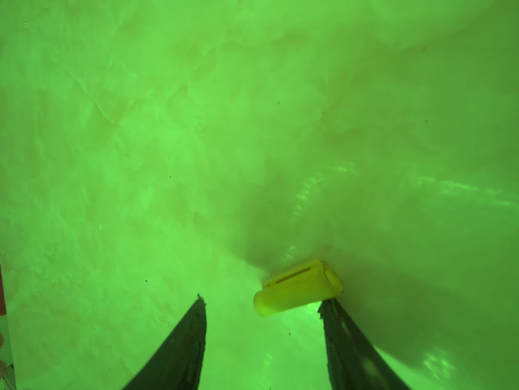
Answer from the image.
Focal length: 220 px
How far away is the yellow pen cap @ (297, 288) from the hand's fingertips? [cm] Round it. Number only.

2

